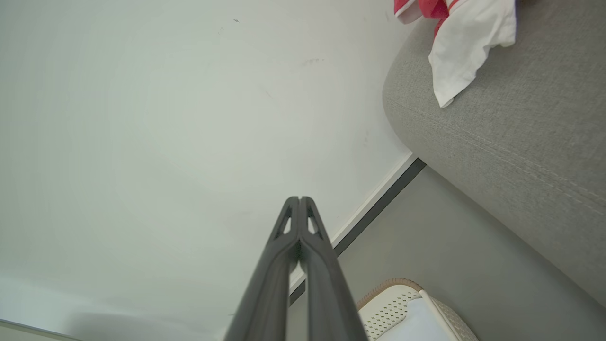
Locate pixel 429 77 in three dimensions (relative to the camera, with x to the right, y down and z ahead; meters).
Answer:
(0.161, -0.138, 0.285)

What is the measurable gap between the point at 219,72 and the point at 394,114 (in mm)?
366

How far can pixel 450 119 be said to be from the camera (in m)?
0.249

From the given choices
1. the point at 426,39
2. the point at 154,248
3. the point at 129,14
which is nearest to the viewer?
the point at 426,39

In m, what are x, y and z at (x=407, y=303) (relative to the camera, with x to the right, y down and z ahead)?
(0.219, 0.239, 0.466)

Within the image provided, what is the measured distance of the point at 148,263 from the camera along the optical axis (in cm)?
74.2

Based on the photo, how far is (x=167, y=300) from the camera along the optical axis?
0.849m

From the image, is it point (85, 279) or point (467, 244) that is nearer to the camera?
point (467, 244)

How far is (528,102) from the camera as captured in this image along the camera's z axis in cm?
17.3

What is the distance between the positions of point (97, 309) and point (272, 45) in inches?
43.06

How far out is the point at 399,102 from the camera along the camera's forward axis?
0.350 meters

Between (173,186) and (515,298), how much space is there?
0.773 metres

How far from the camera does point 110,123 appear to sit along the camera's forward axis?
510mm

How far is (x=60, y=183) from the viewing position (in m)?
0.565

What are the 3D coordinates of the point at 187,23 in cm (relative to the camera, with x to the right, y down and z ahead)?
(-21.9, -31.6, 43.6)

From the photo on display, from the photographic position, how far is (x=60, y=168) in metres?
0.545

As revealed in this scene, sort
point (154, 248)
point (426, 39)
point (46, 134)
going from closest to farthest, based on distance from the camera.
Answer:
point (426, 39), point (46, 134), point (154, 248)

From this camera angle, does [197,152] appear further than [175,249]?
No

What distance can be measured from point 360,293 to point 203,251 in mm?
504

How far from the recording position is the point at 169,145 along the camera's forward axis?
21.85 inches

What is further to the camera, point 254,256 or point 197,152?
point 254,256

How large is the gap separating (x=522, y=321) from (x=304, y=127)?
1.833 ft

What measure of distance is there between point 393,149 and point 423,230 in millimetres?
228
